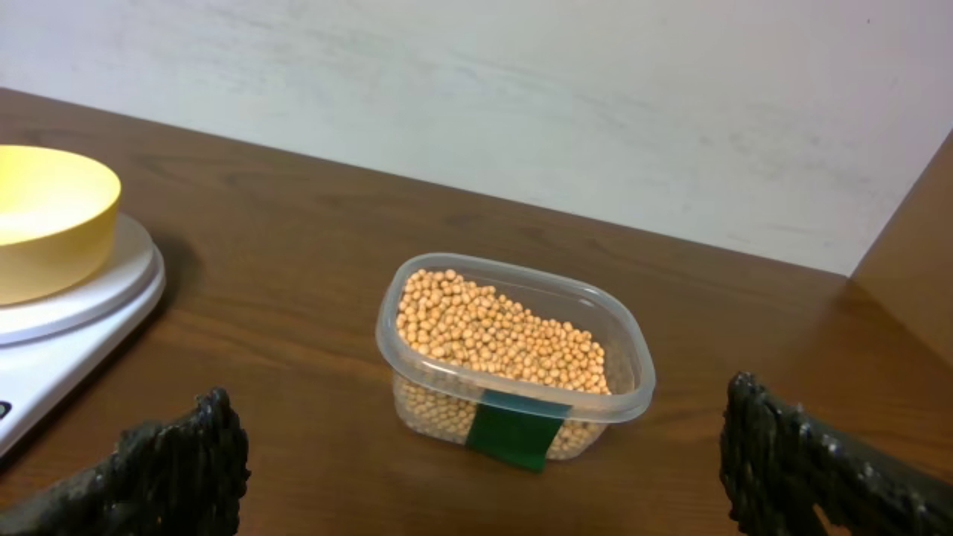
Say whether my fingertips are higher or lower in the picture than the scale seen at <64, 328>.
lower
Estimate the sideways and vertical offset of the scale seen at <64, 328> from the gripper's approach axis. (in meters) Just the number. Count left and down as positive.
(+0.224, +0.069)
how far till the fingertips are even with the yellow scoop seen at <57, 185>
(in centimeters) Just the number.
22.1
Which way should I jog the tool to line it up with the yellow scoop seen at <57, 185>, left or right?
left
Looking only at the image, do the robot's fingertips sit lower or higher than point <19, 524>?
higher
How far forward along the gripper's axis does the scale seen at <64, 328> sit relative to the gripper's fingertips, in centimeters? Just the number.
15.1
